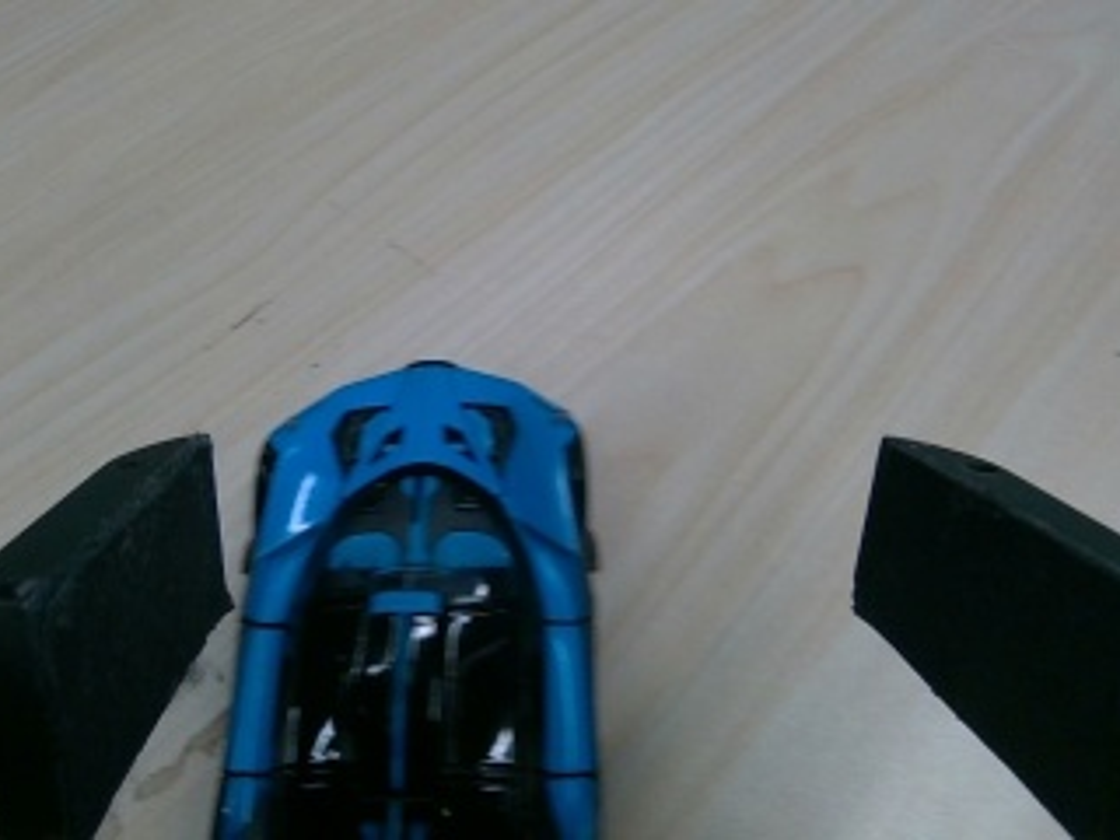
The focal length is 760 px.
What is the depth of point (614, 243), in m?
0.211
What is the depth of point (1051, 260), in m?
0.197
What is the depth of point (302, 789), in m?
0.117
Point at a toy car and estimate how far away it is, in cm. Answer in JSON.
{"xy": [414, 715], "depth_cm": 11.9}
